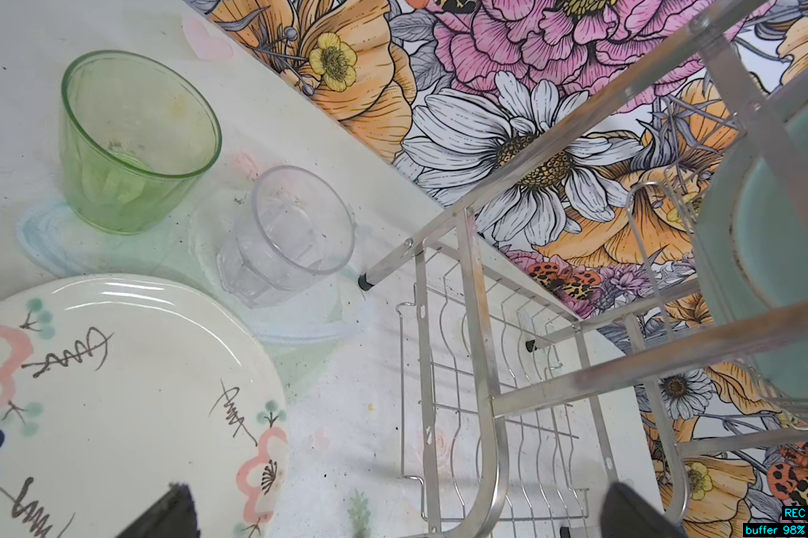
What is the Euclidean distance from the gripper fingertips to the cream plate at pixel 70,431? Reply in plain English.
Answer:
Estimated at 23.0 cm.
